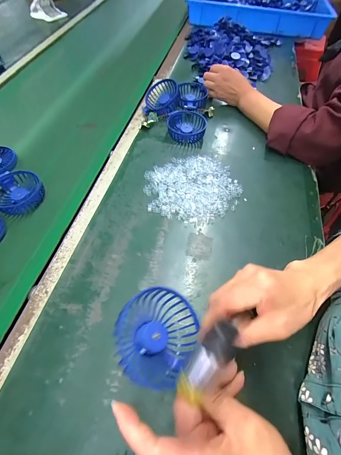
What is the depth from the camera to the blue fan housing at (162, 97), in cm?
59.3
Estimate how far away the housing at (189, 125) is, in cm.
55.4
